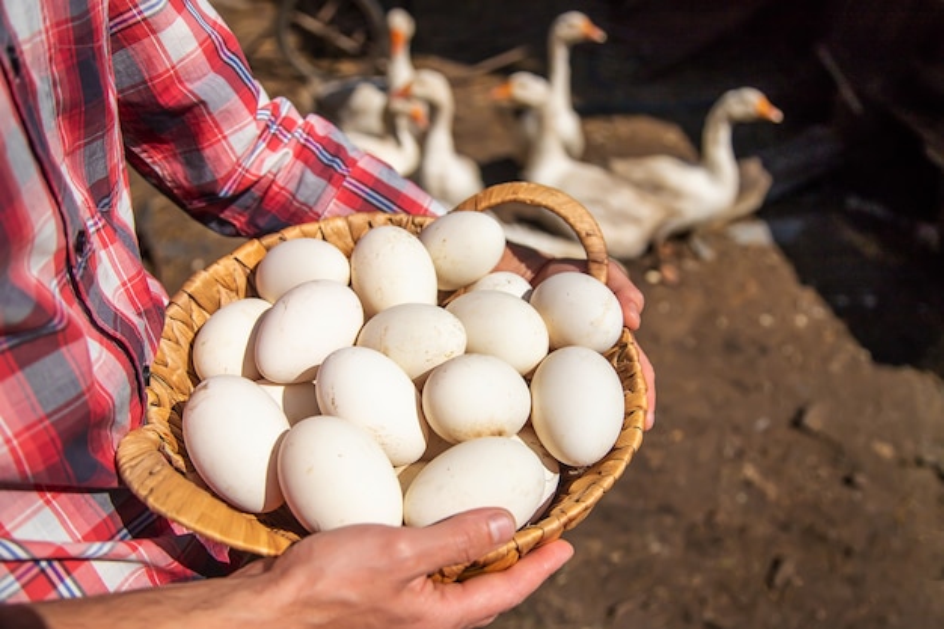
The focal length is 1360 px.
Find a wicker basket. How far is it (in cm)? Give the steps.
Position in the image: (276, 531)
Endpoints: (122, 441), (638, 359)
Size in pixels = √((638 - 122)² + (441 - 359)²) = 522 px
Actual size ≈ 33.1 cm
Depth = focal length × actual size / size in pixels = 1360 × 33.1 / 522 = 86.2 cm
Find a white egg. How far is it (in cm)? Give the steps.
Position in the image: (477, 481)
Endpoints: (404, 497), (543, 468)
Size in pixels = √((543 - 404)² + (497 - 468)²) = 142 px
Actual size ≈ 8.8 cm
Depth = focal length × actual size / size in pixels = 1360 × 8.8 / 142 = 84.3 cm
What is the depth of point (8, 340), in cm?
72.6
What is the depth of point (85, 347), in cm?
76.7
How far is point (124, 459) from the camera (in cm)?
78.2
